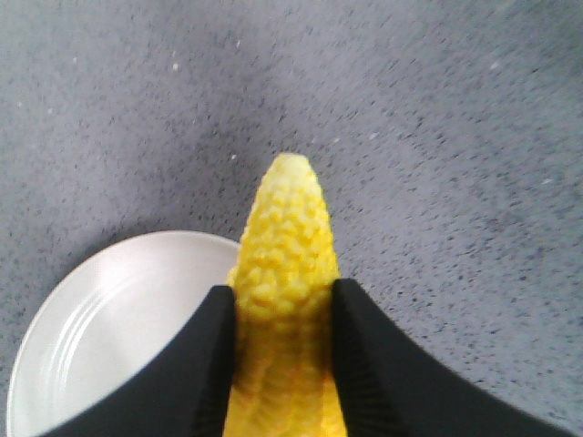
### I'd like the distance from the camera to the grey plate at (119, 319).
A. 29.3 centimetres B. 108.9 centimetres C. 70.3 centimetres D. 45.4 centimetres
A

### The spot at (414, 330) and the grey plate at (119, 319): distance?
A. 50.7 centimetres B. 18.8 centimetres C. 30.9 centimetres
B

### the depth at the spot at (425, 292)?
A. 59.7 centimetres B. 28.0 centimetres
B

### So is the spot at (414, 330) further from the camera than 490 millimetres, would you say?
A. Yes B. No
B

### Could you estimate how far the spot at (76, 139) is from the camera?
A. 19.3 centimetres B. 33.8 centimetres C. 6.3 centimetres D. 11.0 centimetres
B

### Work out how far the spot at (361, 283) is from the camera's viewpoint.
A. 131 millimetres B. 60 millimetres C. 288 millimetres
C

